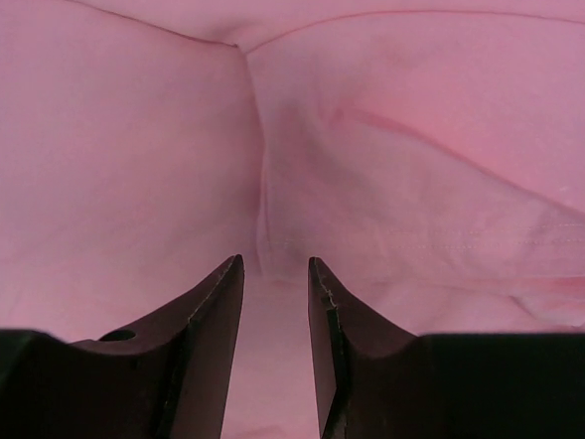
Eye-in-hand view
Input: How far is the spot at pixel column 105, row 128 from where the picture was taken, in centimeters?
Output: 17.0 cm.
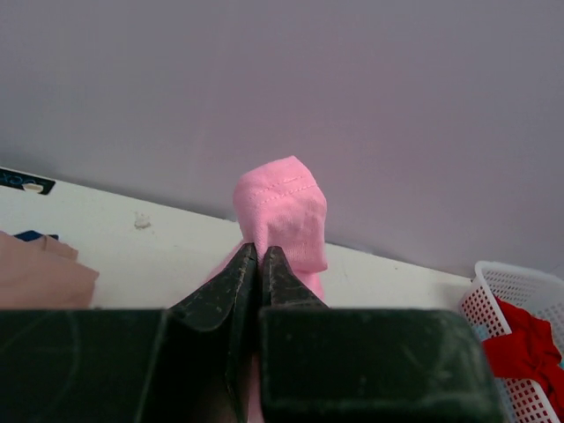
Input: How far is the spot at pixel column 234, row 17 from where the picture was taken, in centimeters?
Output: 40.1 cm.
